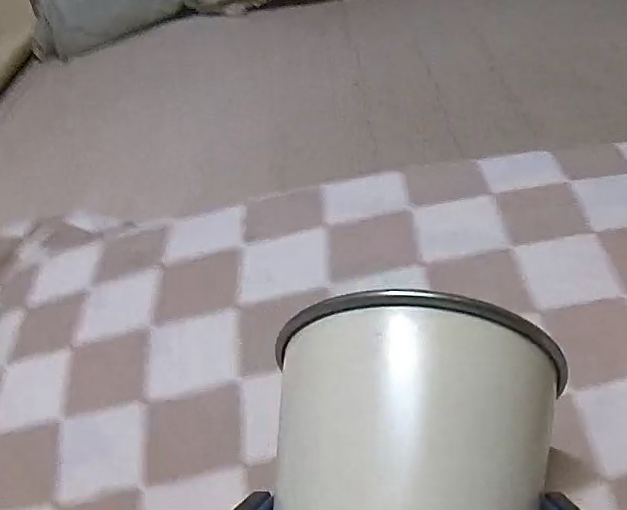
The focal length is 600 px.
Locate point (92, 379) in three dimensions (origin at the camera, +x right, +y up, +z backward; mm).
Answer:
(-97, -50, -246)

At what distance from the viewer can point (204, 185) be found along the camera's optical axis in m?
0.453

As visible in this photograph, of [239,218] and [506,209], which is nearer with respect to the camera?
[506,209]

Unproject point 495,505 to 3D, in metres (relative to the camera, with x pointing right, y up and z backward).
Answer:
(0.037, -0.052, -0.113)

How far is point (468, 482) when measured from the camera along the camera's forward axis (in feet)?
0.372

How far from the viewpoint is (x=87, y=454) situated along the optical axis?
219 millimetres

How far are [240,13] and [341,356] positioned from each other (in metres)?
0.714

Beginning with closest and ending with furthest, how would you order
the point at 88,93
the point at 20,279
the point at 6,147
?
the point at 20,279, the point at 6,147, the point at 88,93

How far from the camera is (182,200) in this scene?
444 mm

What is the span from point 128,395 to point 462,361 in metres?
0.160

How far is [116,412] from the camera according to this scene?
23.1 centimetres

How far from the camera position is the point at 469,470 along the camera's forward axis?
115mm

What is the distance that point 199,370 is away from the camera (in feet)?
0.783

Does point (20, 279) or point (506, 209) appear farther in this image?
point (20, 279)

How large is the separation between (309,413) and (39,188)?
0.452m

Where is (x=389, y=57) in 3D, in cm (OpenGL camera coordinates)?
(7.1, 20.3, -59.1)

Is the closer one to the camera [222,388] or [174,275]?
[222,388]

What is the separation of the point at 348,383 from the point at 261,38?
2.019 ft

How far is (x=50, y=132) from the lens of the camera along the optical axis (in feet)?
1.920

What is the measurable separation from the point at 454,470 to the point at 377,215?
0.603ft

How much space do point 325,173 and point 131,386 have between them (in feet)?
0.813

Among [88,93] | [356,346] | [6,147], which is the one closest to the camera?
[356,346]

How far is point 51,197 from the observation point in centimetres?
48.2
